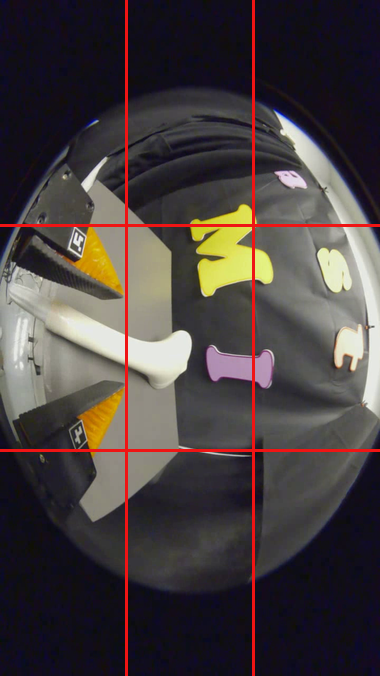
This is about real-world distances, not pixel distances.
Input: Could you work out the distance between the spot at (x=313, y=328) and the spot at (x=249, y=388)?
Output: It comes to 35.5 cm.
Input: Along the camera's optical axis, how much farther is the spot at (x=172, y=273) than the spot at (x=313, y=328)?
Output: It's 21.9 cm farther away.
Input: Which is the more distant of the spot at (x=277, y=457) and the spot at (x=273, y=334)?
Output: I'd go with the spot at (x=273, y=334).
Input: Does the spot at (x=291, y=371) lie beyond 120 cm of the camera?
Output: Nope
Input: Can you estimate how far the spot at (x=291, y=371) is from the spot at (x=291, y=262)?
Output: Straight line: 39.6 cm.
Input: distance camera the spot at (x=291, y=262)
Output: I'd say 45.6 cm.
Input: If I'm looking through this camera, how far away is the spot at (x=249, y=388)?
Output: The camera is 54.8 cm from the spot at (x=249, y=388).
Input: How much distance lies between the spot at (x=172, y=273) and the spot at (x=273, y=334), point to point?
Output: Around 50.2 cm, point to point.
